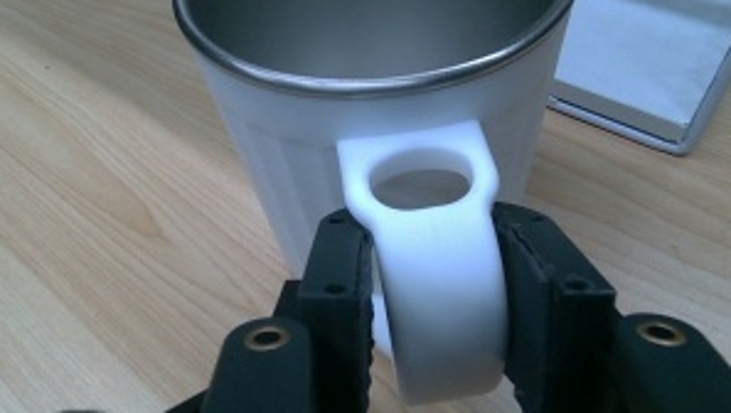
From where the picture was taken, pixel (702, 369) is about 6 cm away.
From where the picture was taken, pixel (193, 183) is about 22 cm away.
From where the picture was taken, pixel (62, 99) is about 26 cm away.
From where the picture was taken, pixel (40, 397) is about 17 cm away.
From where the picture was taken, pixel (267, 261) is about 19 cm away.
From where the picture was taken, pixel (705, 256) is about 18 cm away.
